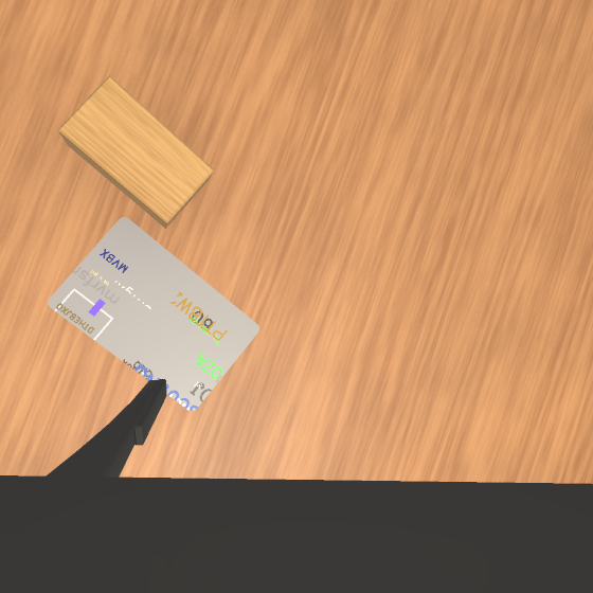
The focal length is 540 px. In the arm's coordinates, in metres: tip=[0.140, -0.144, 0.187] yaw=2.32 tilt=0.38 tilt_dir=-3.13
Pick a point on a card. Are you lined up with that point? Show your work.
Card: at (155, 313)
Spot straight below the gripper: (264, 326)
Error right in the picture ≈ -0.053 m
Error up in the picture ≈ 0.007 m
Picture right, in the arm's axes = (cos(yaw), sin(yaw)) = (cos(2.32), sin(2.32)) = (-0.681, 0.732)
Picture up, in the arm's axes = (-sin(yaw), cos(yaw)) = (-0.732, -0.681)
Move = error right · picture right + error up · picture up = -0.053 · (-0.681, 0.732) + 0.007 · (-0.732, -0.681) = (0.031, -0.044) m
Target = tip + move = (0.140, -0.144) + (0.031, -0.044) = (0.171, -0.188) m
Length of the move = √(0.031² + (-0.044)²) = 0.054 m
Lined up (within 0.02 m)? 0.054 ≥ 0.02, so no
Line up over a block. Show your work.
Block: at (136, 151)
Spot straight below the gripper: (264, 326)
Error right in the picture ≈ -0.061 m
Error up in the picture ≈ 0.076 m
Picture right, in the arm's axes = (cos(yaw), sin(yaw)) = (cos(2.32), sin(2.32)) = (-0.681, 0.732)
Picture up, in the arm's axes = (-sin(yaw), cos(yaw)) = (-0.732, -0.681)
Move = error right · picture right + error up · picture up = -0.061 · (-0.681, 0.732) + 0.076 · (-0.732, -0.681) = (-0.014, -0.096) m
Target = tip + move = (0.140, -0.144) + (-0.014, -0.096) = (0.126, -0.240) m
Length of the move = √((-0.014)² + (-0.096)²) = 0.097 m
Lined up before the move (within 0.02 m)? 0.097 ≥ 0.02, so no
